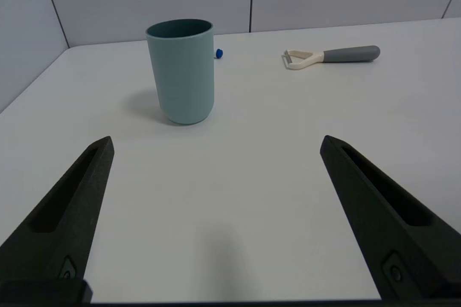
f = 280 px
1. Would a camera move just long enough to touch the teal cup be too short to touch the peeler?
Yes
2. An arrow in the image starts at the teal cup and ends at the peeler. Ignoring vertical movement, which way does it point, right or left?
Right
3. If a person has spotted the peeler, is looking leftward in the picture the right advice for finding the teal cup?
Yes
